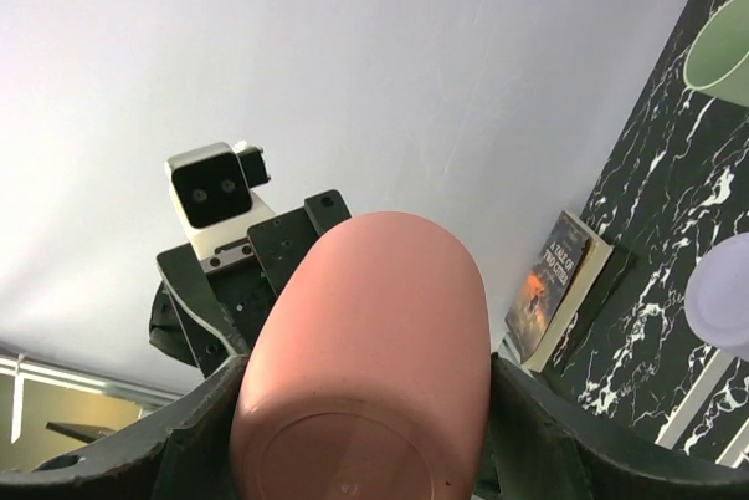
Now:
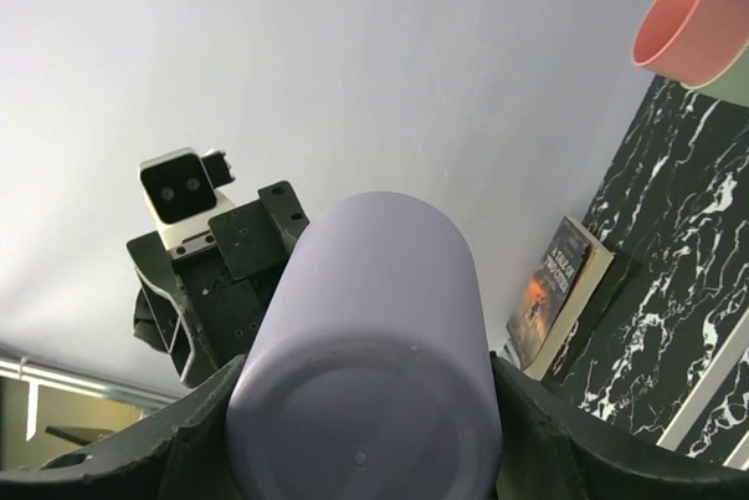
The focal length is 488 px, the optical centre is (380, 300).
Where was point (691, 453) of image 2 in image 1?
[693, 437]
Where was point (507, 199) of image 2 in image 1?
[506, 194]
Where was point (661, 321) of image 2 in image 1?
[661, 311]
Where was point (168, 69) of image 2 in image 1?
[171, 63]
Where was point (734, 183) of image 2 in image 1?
[732, 176]
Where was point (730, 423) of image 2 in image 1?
[732, 406]
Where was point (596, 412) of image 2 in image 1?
[598, 400]
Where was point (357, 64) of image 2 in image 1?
[360, 59]
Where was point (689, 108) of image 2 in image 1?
[686, 105]
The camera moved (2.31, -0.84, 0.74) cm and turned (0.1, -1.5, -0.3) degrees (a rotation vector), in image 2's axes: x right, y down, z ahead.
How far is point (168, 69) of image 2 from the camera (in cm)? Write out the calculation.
Same point in image 1: (171, 63)
Lens distortion: small
Corrected for the turn = (171, 63) rotated by (-0.1, 1.5, 0.3) degrees = (187, 66)
Disparity in x = 187 - 168 = 19 px
Pixels from centre = 187 - 380 = -193 px
Depth = (focal length · move right - pixels from centre · move ahead) / disparity = (488 · 2.31 - (-193) · 0.74) / 19 = (1127.28 - (-142.82)) / 19 = 1270.1 / 19 = 66.8 cm
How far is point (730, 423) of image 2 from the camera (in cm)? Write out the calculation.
Same point in image 1: (732, 406)
Lens distortion: small
Corrected for the turn = (732, 406) rotated by (-0.1, 1.5, 0.3) degrees = (751, 411)
Disparity in x = 751 - 730 = 21 px
Pixels from centre = 751 - 380 = 371 px
Depth = (focal length · move right - pixels from centre · move ahead) / disparity = (488 · 2.31 - 371 · 0.74) / 21 = (1127.28 - 274.54) / 21 = 852.74 / 21 = 40.6 cm
